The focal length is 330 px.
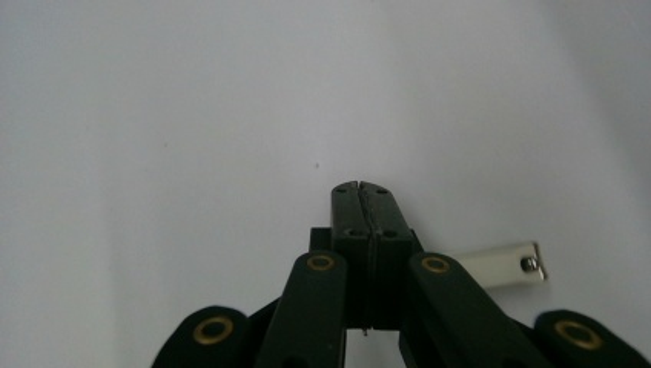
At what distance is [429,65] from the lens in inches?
4.99

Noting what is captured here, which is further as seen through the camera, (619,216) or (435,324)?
(619,216)

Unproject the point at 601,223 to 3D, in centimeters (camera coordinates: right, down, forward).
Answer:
(8.9, 1.2, 10.6)

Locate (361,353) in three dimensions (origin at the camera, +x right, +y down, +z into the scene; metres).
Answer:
(0.011, 0.048, 0.095)

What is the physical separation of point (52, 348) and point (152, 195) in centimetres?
6.3

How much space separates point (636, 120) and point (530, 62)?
3.9 cm

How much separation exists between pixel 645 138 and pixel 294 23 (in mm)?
134

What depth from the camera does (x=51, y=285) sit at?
4.84 inches

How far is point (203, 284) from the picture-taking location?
0.117 m

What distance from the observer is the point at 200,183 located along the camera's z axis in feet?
0.413

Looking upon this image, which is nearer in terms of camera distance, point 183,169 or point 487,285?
point 487,285

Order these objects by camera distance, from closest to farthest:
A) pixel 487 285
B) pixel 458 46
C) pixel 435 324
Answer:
pixel 435 324
pixel 487 285
pixel 458 46

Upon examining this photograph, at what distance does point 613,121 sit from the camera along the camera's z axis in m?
0.114

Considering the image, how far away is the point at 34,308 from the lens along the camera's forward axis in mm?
122

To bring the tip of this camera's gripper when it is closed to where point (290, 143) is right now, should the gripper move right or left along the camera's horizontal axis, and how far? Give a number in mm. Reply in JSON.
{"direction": "left", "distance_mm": 22}

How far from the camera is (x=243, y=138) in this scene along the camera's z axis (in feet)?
0.421

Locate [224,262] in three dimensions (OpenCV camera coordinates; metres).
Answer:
(-0.035, 0.028, 0.118)

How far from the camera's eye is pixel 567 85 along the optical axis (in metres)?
0.119

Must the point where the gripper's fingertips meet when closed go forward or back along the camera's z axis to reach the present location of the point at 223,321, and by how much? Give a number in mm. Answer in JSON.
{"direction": "back", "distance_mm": 56}

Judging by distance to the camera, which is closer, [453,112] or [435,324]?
[435,324]

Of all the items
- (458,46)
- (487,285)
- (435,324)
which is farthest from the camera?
(458,46)

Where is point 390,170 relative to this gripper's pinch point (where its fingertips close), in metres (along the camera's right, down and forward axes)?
(0.015, -0.013, 0.006)

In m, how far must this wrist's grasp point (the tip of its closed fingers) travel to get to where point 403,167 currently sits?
0.024

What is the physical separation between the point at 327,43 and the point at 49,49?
0.127m

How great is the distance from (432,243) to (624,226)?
0.060 metres

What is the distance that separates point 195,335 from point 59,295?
104 mm

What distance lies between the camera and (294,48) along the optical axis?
0.136 meters
